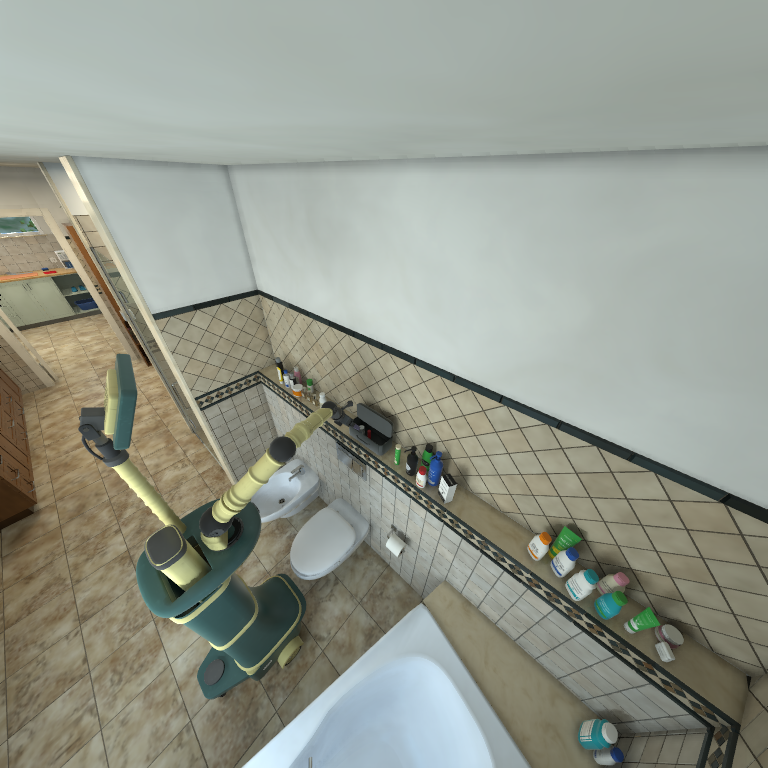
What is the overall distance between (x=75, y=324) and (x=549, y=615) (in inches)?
334.12

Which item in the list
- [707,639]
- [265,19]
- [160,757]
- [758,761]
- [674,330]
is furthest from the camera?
[160,757]

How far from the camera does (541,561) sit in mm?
1110

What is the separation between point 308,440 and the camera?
6.942 feet

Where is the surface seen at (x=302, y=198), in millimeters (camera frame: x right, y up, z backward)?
(-373, 849, -1242)

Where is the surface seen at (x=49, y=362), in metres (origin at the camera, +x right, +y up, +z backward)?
(-5.382, 0.346, -4.364)

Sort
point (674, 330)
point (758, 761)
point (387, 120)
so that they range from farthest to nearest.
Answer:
point (758, 761) → point (674, 330) → point (387, 120)

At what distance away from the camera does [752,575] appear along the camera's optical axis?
73.8 cm

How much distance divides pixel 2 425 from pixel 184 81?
433.2 cm

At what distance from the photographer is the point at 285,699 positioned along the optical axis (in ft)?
5.180

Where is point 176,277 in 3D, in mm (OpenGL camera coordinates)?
(-1184, 608, -1548)

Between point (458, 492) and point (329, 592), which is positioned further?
point (329, 592)

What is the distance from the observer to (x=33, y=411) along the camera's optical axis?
3.453 metres

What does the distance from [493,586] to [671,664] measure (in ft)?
1.943

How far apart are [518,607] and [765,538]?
2.996 ft

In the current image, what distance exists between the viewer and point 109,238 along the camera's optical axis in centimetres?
129.2

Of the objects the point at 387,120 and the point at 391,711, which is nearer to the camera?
the point at 387,120

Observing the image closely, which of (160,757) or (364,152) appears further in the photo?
(160,757)

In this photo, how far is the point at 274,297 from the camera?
180.3cm

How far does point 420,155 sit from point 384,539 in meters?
2.149

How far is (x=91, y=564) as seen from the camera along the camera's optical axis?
2106 mm

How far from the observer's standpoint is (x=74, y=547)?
2200mm

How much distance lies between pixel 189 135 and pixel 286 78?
480 millimetres
